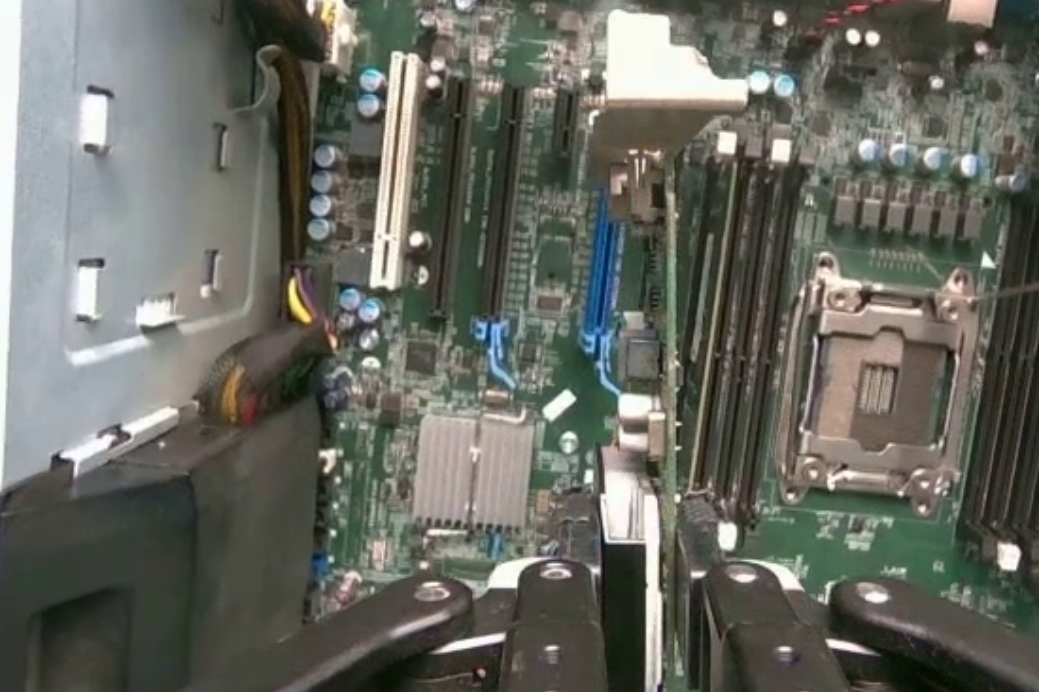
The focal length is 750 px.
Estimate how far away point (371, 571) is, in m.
0.298
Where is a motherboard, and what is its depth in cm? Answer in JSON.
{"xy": [788, 328], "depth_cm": 29.5}
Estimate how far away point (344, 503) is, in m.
0.295
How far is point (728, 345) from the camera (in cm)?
29.4
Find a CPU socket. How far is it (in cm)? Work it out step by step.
Position in the image: (885, 356)
Edges: (866, 491), (890, 287)
Size in pixels = sqrt((890 - 866)**2 + (491 - 287)**2) = 205 px
True size ~ 8.3 cm
Depth = focal length * true size / size in pixels = 750 * 8.3 / 205 = 30.4 cm
